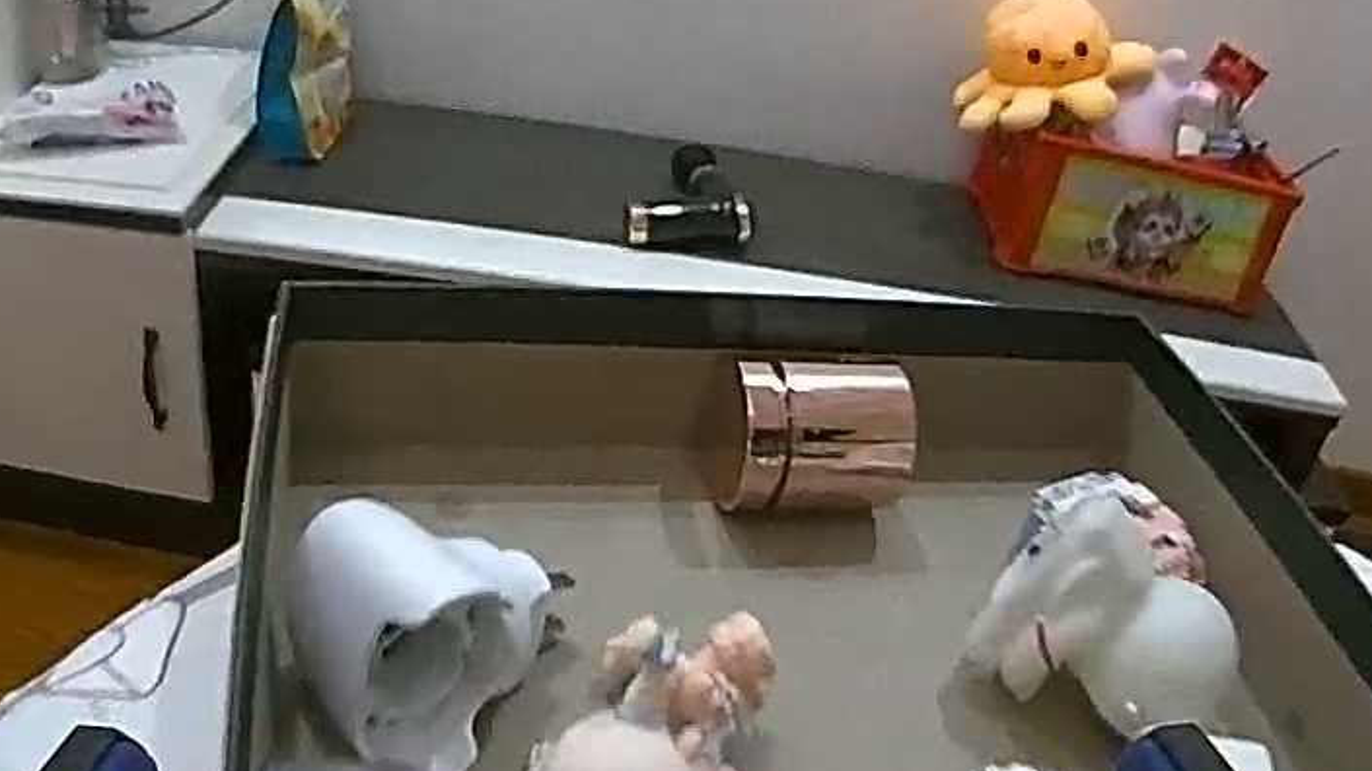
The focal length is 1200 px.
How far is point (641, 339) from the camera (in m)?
0.349
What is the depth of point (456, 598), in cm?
23.5
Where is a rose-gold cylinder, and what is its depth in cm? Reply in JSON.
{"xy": [822, 437], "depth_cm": 33.2}
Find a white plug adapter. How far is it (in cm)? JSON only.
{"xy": [403, 637], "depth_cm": 25.0}
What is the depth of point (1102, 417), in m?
0.387
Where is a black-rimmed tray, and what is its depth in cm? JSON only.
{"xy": [248, 676], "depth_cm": 21.9}
